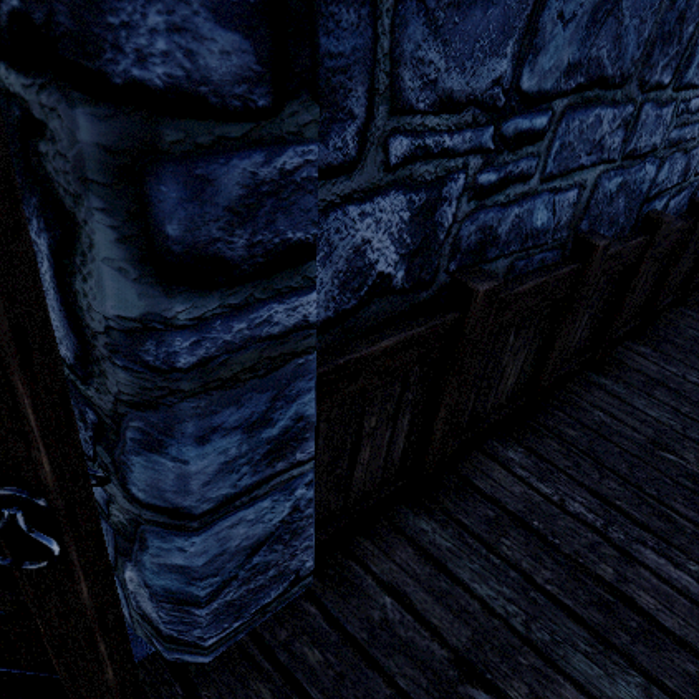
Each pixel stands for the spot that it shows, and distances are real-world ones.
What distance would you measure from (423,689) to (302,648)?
0.45 metres

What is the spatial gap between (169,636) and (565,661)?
1424 mm

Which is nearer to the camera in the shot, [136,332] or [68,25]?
[68,25]

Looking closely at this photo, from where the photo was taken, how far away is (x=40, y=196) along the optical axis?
0.90 meters

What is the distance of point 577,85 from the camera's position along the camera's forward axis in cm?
188

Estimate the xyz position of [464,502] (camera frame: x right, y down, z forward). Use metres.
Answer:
(0.56, 0.75, 2.47)

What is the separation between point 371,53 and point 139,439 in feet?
3.14

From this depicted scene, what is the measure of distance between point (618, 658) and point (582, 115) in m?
2.10

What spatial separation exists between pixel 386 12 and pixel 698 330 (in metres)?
4.55

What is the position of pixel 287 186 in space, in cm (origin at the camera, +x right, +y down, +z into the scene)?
(-10, -27, 94)

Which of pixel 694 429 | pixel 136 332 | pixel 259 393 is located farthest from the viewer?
pixel 694 429

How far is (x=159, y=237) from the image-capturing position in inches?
33.3

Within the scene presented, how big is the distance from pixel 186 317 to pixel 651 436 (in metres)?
3.13

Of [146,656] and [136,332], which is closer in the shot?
[136,332]

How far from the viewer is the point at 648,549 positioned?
2338 millimetres

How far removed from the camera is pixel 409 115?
1.40m

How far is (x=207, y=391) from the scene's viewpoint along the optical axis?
103cm

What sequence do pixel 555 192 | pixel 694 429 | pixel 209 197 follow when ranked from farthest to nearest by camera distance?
pixel 694 429
pixel 555 192
pixel 209 197

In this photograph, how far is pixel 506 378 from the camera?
2.68m

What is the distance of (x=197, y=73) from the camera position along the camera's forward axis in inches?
29.8

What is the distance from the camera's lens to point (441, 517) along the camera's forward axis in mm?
2379

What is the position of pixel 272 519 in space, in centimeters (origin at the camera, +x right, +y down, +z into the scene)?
(-20, 46, 141)

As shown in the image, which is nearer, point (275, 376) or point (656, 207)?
point (275, 376)
